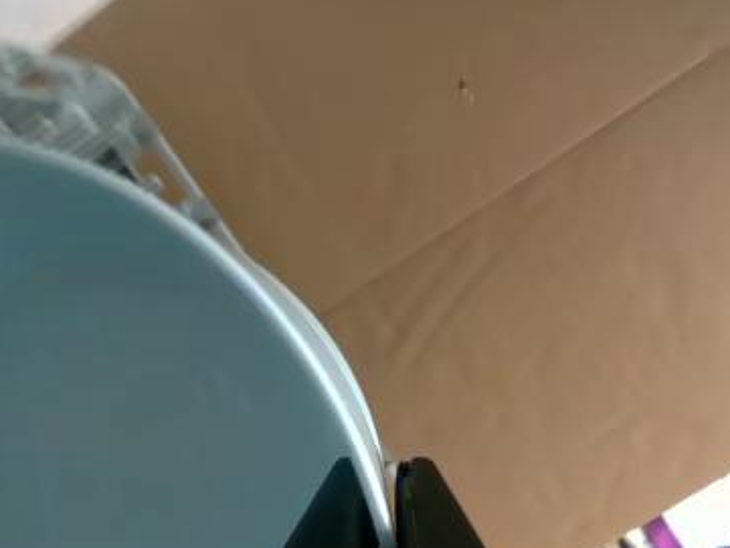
* **spatial distance the surface at column 65, row 49 to the surface at column 41, row 482 (mm):** 726
* **distance camera to the surface at column 441, row 61 (mm):** 676
* **the surface at column 627, row 510 camera distance (mm):** 746
* **depth reading for the surface at column 209, row 180 (mm):** 737
* **further back: the surface at column 41, row 482 or the surface at column 65, row 49:** surface at column 65, row 49
